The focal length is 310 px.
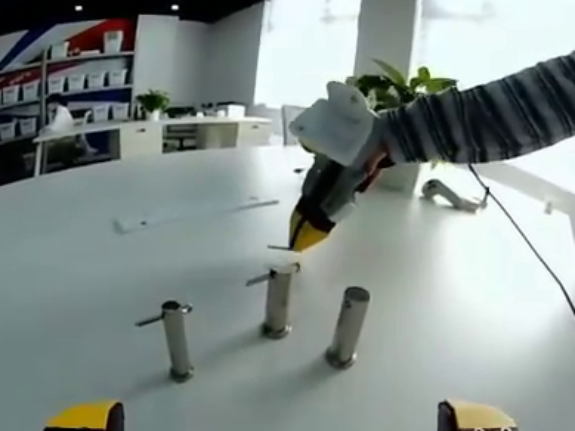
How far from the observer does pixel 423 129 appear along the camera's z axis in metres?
0.288

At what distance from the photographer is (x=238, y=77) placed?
14.917 ft

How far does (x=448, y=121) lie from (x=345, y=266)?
21.5 cm

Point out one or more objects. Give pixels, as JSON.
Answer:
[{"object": "cable", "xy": [521, 226]}]

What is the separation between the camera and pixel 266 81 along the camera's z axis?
4100 mm

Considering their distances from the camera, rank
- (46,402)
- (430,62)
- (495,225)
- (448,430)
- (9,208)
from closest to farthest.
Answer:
(448,430), (46,402), (9,208), (495,225), (430,62)

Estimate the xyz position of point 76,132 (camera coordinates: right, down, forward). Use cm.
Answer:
(-199.7, -90.5, 245.6)

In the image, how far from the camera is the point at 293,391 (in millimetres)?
196

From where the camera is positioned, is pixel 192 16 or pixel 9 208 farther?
pixel 192 16

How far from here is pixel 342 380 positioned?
0.211 m

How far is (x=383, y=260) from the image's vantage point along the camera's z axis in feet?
1.357

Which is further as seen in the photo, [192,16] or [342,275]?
[192,16]

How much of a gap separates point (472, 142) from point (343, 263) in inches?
8.57

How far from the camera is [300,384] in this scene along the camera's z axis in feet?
0.666

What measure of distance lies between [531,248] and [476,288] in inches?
15.54

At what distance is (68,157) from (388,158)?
4.170 metres

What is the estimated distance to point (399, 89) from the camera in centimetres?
77.7

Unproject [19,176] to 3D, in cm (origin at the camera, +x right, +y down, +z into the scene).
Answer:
(-397.5, -82.0, 342.8)
